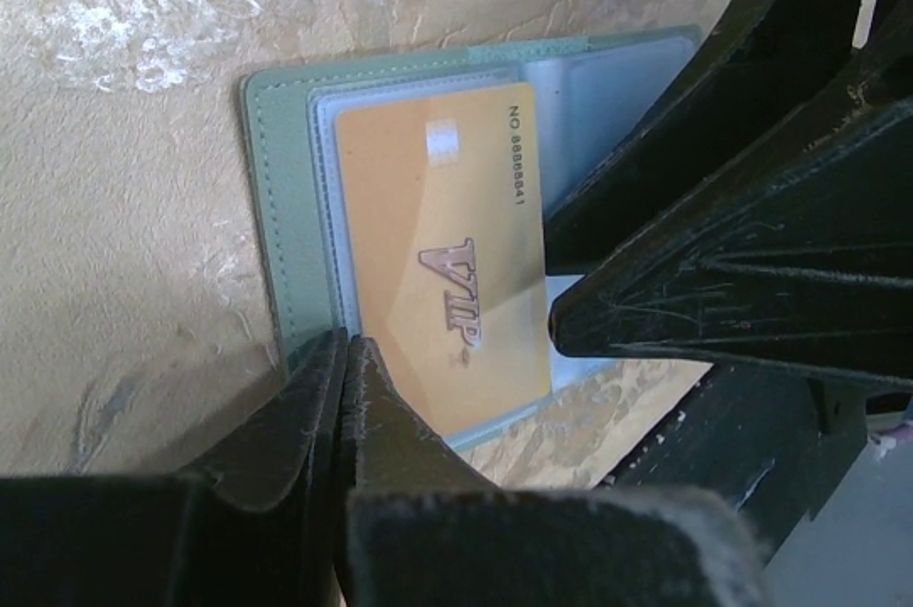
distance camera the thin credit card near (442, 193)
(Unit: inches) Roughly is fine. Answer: About 6 inches from the camera.
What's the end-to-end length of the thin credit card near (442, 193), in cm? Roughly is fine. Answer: It comes to about 8 centimetres.
